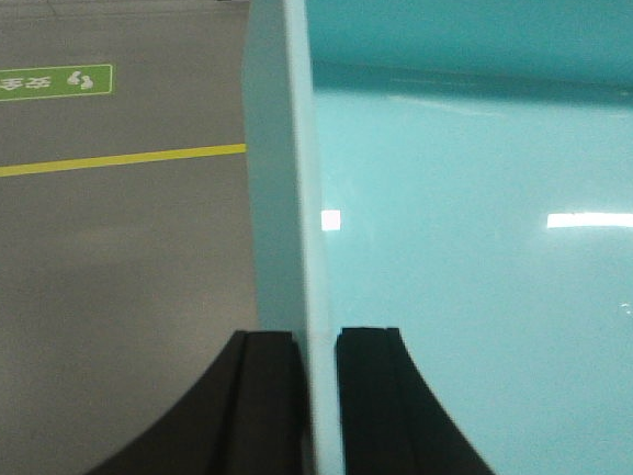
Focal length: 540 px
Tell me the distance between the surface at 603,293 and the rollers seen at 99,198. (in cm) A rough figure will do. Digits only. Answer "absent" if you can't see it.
absent
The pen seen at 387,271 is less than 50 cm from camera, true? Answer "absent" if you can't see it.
absent
Depth to the blue bin seen at 462,244, please. (in cm) A rough figure will do. Digits only. Answer "absent" if you can't see it.
21
